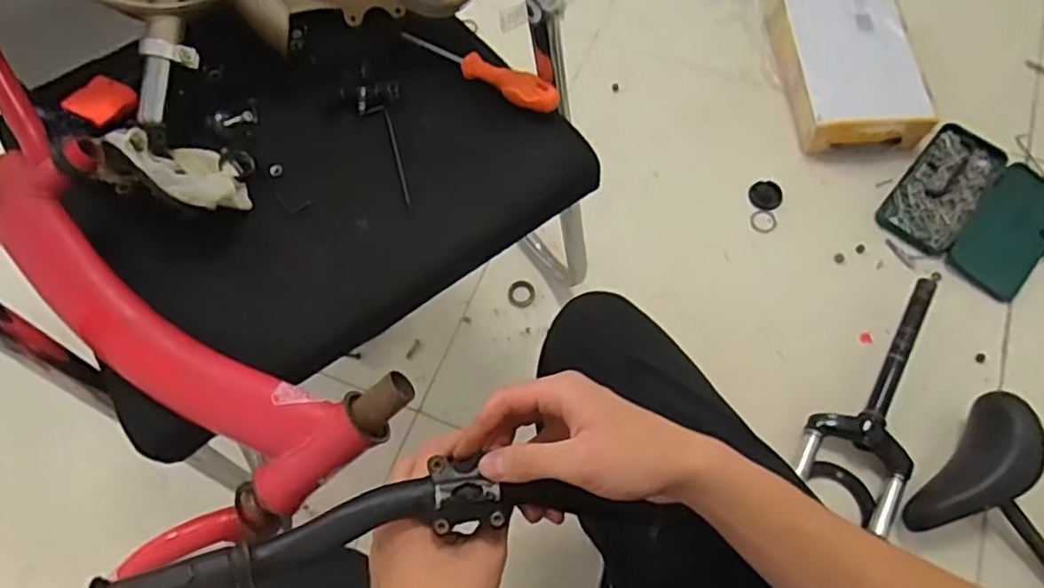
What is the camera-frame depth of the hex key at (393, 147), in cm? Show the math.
Edges: (361, 110), (410, 208)
Actual size parallel to the image plane ≈ 10.4 cm
Size in the image = √((410 - 361)² + (208 - 110)²) = 110 px
Focal length ≈ 660 px
Depth = focal length × actual size / size in the image = 660 × 10.4 / 110 = 62.4 cm
